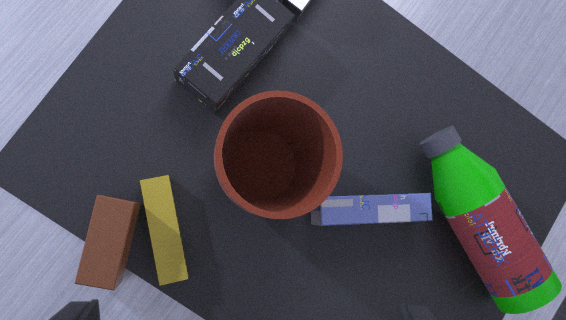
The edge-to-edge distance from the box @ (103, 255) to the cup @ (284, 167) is 57 mm.
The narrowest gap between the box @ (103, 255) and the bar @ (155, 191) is 4 mm.
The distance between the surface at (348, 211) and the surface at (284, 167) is 61 mm.
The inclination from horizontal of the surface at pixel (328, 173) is 89 deg.
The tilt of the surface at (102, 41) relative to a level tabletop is 0 deg.
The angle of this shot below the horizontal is 78 deg.
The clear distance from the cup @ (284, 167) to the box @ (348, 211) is 12 mm.
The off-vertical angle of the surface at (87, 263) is 90 deg.
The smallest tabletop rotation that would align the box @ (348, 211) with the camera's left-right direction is 2 deg.
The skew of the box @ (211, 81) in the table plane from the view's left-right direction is 51 deg.
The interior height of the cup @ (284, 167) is 82 mm.
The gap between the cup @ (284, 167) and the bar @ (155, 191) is 36 mm.
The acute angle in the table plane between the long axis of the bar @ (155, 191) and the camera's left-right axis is 78 deg.
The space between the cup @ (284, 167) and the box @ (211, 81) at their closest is 18 mm.
